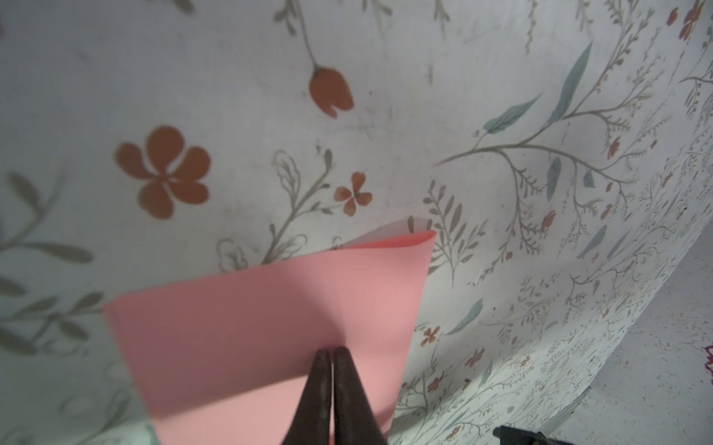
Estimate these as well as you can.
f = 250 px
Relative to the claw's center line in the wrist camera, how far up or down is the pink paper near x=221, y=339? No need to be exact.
Up by 1 inch.
